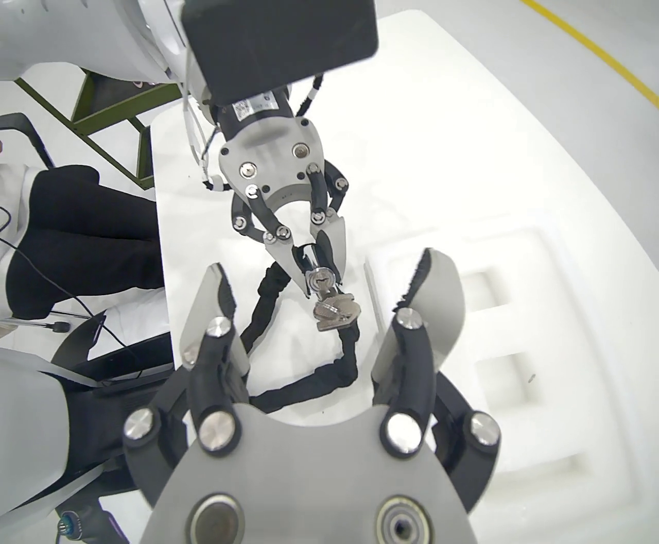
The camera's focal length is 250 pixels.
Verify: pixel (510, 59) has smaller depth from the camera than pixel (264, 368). no
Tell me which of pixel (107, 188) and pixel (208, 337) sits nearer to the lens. pixel (208, 337)
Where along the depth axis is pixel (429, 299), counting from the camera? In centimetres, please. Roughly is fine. 9cm
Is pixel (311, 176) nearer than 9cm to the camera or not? no
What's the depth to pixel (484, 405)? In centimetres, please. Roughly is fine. 23cm
